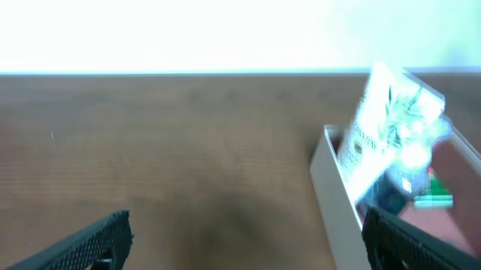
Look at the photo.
Left of the end effector or right of it, where's the Pantene tube seen at (x=400, y=107)?
right
Along the gripper's axis, how far is the Pantene tube seen at (x=400, y=107) ahead of the jaws? [m]
0.137
